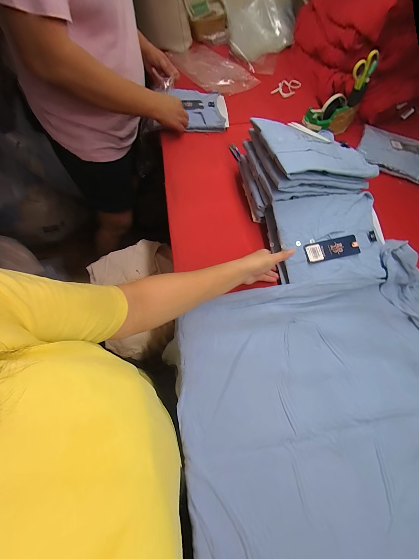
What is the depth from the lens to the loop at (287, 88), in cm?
91.6
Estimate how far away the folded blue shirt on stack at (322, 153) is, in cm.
52.6
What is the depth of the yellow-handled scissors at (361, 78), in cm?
68.1
